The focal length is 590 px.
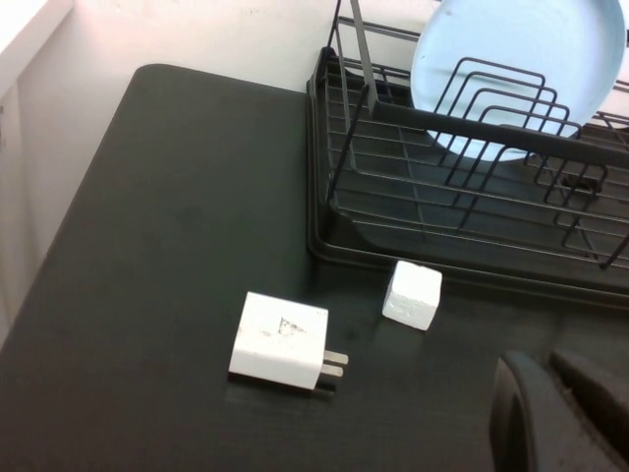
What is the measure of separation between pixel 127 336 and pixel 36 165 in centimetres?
53.4

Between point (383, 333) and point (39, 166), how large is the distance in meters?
0.602

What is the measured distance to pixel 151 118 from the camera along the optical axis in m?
0.603

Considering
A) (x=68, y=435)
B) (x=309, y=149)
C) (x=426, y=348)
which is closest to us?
(x=68, y=435)

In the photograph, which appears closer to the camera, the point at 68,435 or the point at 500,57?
the point at 68,435

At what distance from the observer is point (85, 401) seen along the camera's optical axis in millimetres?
345

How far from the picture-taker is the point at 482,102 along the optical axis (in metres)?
0.649

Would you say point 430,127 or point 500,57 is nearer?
point 430,127

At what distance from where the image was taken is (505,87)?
2.109 ft

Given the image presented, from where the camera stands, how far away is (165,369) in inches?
14.67

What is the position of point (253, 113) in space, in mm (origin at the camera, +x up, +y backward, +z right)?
(144, -656, -64)

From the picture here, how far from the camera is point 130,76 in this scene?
74.7cm

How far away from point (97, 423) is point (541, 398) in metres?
0.300

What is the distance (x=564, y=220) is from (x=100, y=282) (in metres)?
0.434

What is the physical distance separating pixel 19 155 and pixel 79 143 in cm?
7.9

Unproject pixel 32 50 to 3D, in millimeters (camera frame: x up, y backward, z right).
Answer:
(196, -607, -282)

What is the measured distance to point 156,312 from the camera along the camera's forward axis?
0.407 m

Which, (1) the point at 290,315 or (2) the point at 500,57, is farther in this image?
(2) the point at 500,57

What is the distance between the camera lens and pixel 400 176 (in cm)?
59.0

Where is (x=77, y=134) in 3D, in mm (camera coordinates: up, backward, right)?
(146, -795, -311)

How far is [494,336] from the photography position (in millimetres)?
456

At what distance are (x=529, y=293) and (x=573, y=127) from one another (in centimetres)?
24.0

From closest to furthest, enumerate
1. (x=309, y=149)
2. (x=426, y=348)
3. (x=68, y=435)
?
1. (x=68, y=435)
2. (x=426, y=348)
3. (x=309, y=149)
